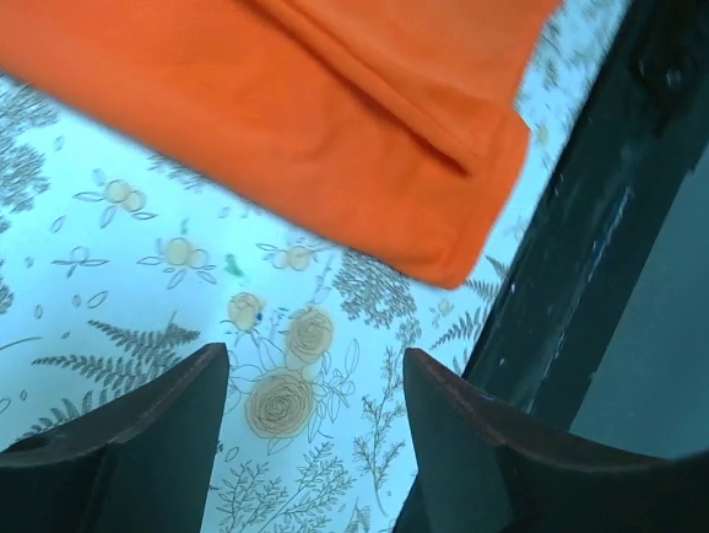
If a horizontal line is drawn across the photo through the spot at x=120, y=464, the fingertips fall above it.
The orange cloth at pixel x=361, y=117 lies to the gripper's right.
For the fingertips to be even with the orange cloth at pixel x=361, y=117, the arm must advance 144 mm.
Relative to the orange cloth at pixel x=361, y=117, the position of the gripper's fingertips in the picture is lower.
